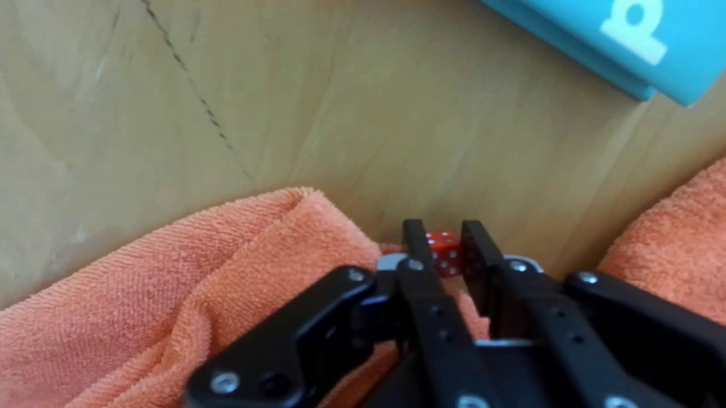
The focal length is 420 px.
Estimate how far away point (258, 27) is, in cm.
15.2
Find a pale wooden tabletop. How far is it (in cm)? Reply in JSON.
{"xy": [340, 124], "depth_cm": 16.4}
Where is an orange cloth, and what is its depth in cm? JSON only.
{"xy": [271, 255], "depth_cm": 16.1}
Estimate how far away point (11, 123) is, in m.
0.155
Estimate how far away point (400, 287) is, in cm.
11.5
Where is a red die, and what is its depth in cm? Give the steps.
Position in the image: (445, 255)
Edge pixels: (442, 231), (447, 277)
Size in the image = sqrt((447 - 442)^2 + (277 - 231)^2) = 46 px
Real size ≈ 1.9 cm
Depth = focal length * real size / size in the image = 420 * 1.9 / 46 = 17.3 cm
